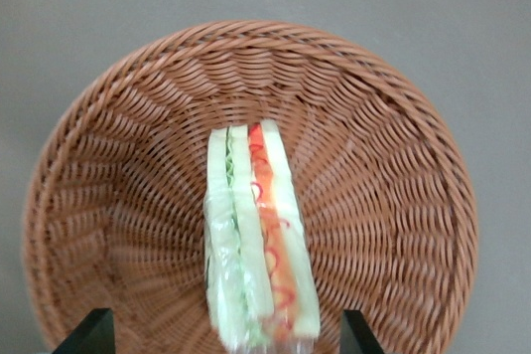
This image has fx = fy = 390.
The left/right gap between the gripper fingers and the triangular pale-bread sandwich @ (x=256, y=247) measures 0.4 inches to the right.
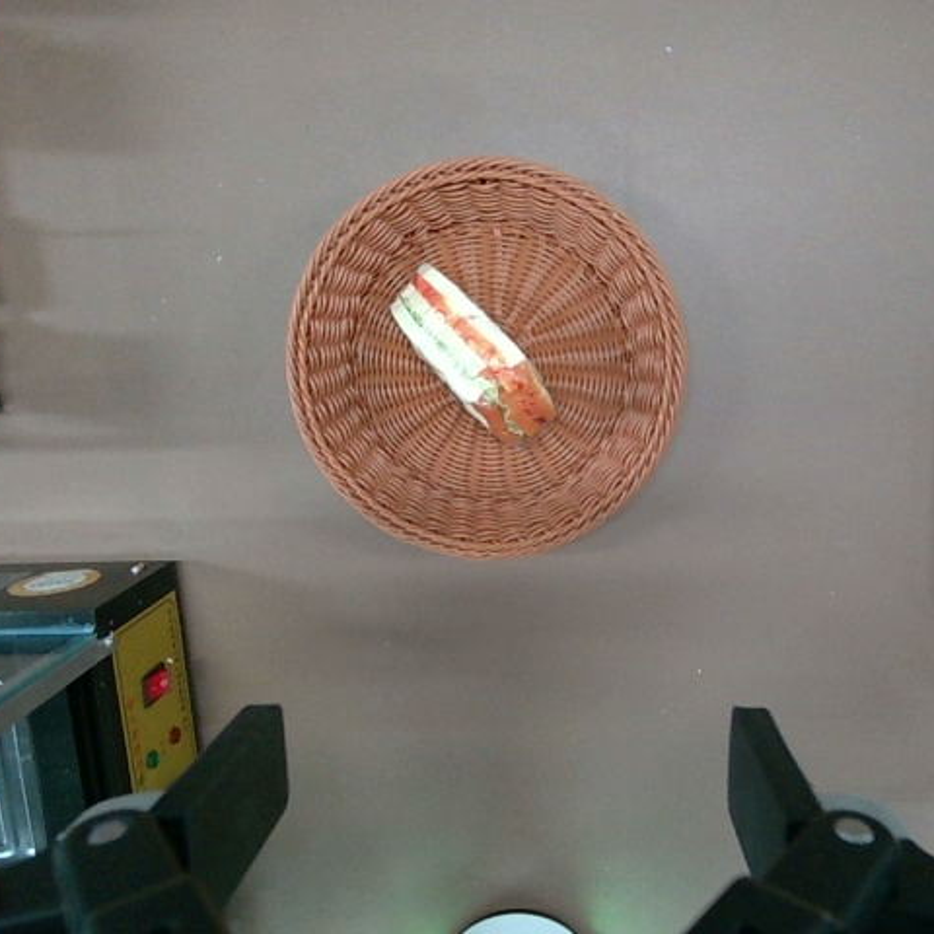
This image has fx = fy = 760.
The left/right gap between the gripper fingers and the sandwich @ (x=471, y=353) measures 2.0 inches to the left.
